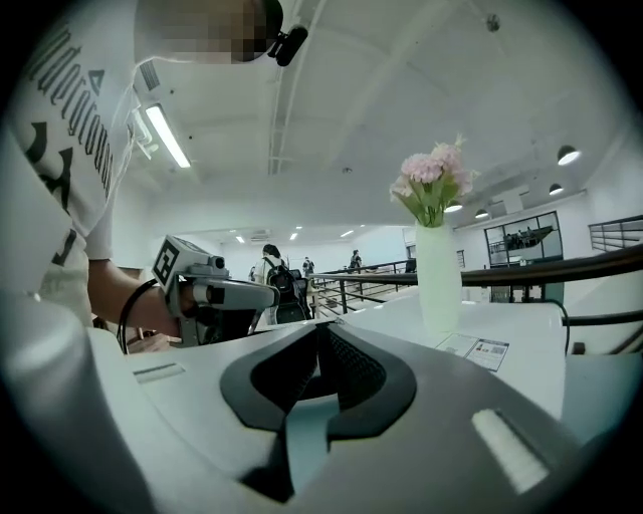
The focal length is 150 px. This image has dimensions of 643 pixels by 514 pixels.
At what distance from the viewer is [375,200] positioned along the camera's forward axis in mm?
3832

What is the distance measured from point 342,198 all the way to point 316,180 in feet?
2.47

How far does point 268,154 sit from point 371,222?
2.90 m

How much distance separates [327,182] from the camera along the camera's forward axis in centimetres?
348.7

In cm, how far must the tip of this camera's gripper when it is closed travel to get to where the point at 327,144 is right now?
342.9

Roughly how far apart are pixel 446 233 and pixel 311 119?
9.624 feet

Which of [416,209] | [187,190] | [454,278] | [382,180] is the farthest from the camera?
[382,180]

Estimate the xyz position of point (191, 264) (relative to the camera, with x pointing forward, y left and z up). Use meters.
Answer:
(0.156, 0.166, -0.016)

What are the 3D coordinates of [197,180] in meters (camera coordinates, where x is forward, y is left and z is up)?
(2.513, 2.680, 1.547)

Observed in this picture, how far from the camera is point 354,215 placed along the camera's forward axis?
3.72 meters

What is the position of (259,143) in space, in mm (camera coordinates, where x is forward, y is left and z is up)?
(2253, 1126, 1960)

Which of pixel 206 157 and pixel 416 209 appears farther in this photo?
pixel 206 157

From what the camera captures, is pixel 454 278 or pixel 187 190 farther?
pixel 187 190

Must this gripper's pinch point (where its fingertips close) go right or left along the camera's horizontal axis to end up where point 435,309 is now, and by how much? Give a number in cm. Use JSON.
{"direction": "right", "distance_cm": 20.4}

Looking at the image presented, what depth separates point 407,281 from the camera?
0.98 metres

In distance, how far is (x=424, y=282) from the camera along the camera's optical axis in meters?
0.24

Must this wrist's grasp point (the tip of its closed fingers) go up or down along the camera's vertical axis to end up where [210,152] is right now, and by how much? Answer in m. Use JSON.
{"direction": "up", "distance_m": 1.955}

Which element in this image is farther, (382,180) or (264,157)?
(382,180)

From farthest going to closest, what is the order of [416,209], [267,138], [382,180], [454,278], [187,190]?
1. [382,180]
2. [187,190]
3. [267,138]
4. [416,209]
5. [454,278]

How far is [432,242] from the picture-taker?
22.3cm

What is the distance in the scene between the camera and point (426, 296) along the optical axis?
235 mm

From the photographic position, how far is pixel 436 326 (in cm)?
21.4

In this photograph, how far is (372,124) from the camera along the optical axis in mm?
2247

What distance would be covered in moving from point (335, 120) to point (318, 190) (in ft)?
5.14

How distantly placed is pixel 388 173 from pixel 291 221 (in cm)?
301.3

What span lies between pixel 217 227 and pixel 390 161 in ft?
14.32

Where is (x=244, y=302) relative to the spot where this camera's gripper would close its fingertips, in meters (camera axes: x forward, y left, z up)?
(0.051, 0.082, -0.005)
